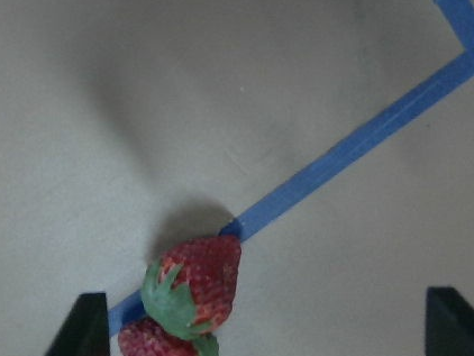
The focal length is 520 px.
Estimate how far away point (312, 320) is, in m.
0.21
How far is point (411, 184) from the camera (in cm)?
19.5
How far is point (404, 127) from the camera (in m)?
0.19
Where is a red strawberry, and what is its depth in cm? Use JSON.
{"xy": [189, 286], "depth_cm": 16.8}
